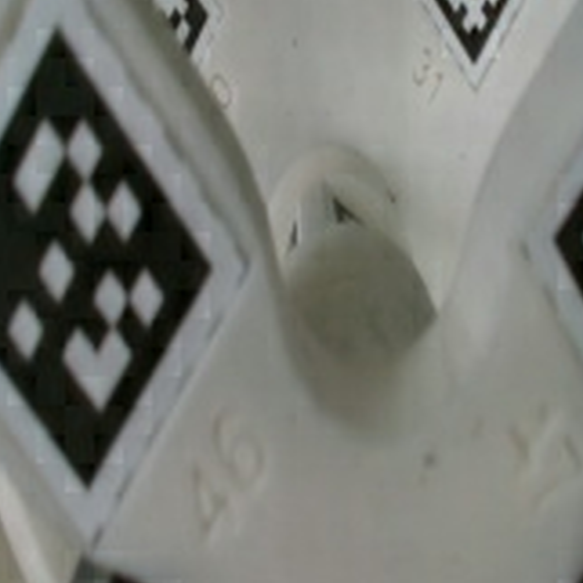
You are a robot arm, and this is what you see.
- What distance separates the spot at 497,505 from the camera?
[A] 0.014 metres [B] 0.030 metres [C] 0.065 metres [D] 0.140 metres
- [C]
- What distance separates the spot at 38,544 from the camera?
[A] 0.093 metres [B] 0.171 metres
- [B]
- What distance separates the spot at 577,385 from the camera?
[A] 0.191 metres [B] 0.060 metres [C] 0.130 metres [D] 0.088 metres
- [B]
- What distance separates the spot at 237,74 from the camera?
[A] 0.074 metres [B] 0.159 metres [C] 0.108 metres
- [B]
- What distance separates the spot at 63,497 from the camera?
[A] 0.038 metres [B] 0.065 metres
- [B]
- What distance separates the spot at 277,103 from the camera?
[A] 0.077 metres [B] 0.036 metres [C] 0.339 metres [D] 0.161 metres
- [D]
